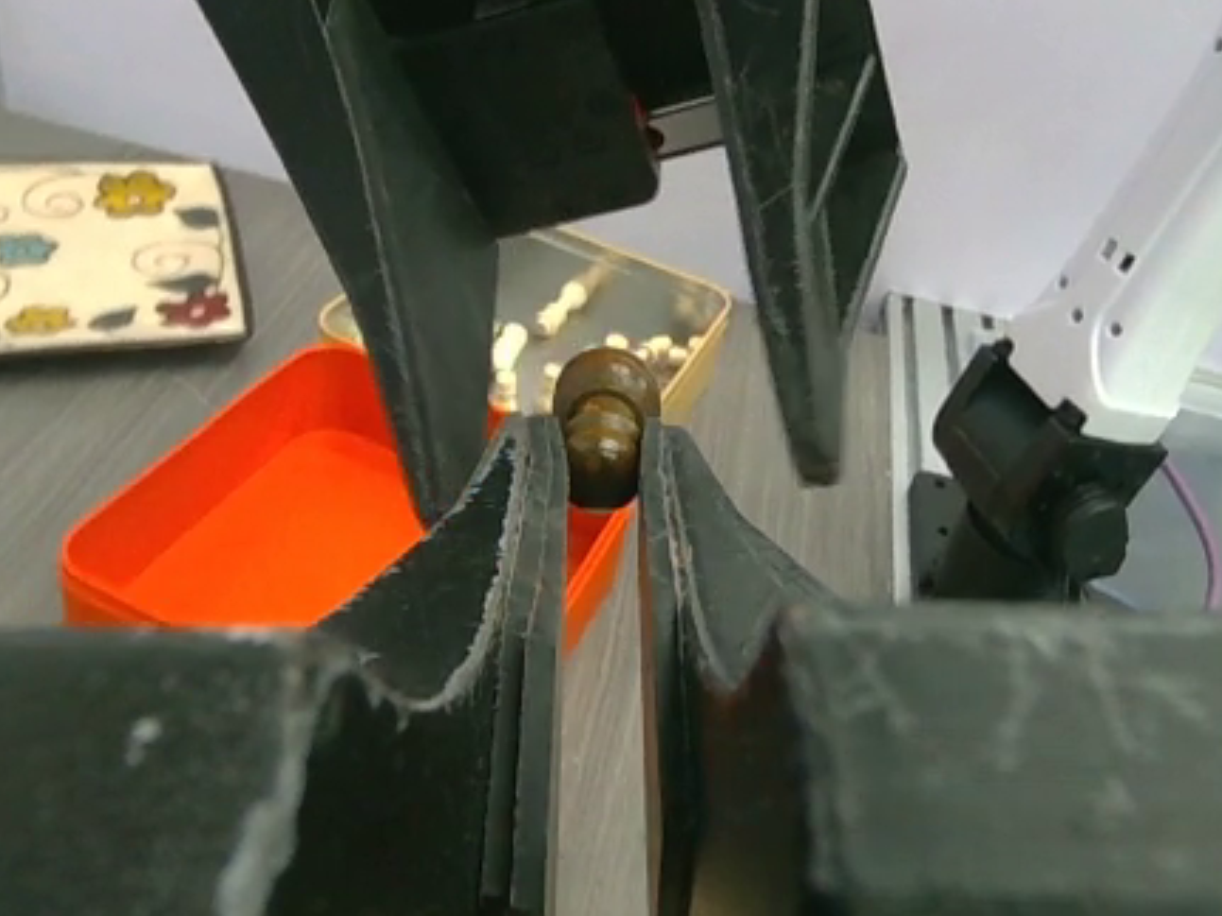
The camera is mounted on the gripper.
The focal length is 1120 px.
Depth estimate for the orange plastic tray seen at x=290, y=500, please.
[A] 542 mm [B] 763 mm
A
